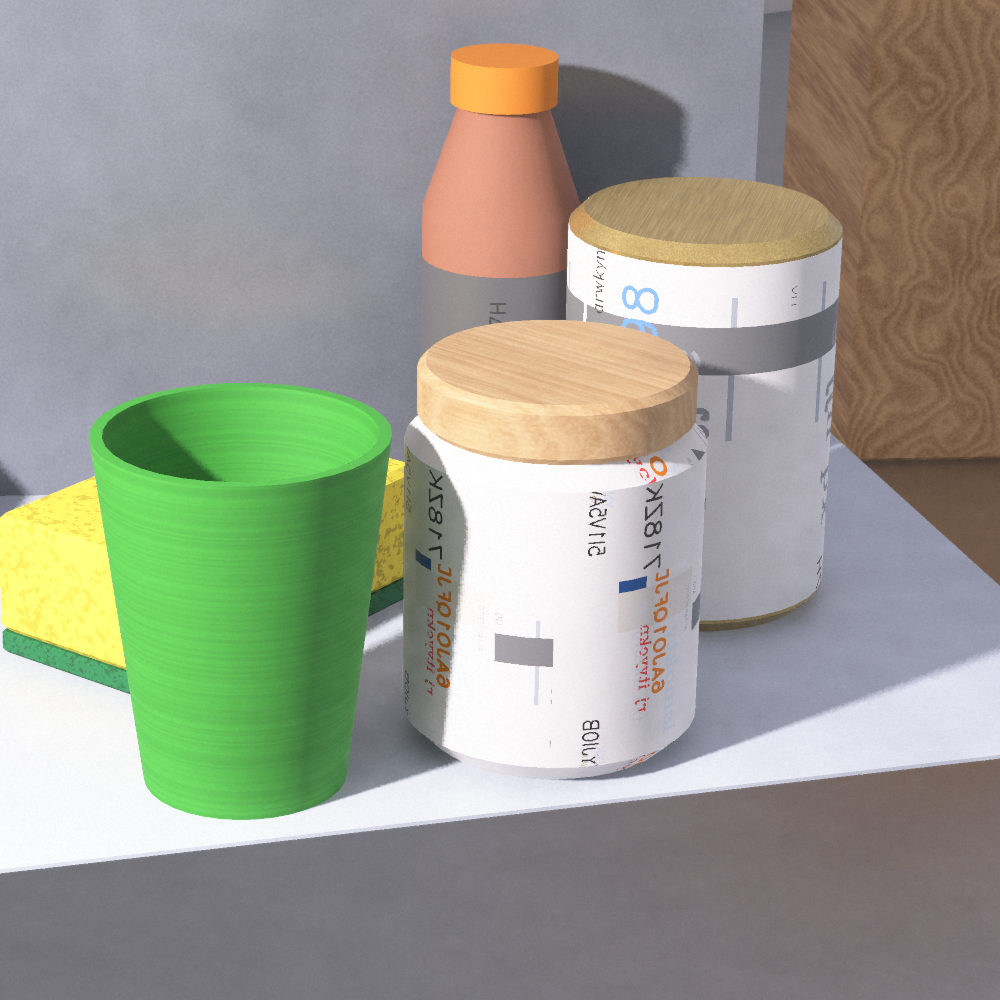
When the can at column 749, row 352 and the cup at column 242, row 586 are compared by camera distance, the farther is the can.
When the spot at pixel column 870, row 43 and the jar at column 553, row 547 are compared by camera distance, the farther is the spot at pixel column 870, row 43.
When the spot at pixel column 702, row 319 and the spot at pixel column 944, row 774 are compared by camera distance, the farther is the spot at pixel column 944, row 774.
